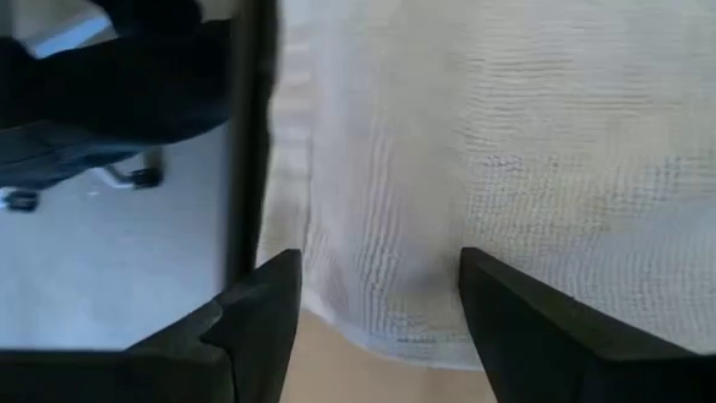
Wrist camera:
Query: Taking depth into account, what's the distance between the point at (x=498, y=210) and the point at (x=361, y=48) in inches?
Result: 2.3 inches
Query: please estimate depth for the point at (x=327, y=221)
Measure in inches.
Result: 4.6 inches
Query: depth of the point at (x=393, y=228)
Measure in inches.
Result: 4.4 inches
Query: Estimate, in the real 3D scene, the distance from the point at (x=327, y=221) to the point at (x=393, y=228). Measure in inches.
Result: 0.8 inches
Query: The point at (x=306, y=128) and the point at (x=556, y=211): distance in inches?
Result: 2.8 inches
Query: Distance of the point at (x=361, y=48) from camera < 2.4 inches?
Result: No
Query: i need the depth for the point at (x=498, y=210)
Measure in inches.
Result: 4.2 inches
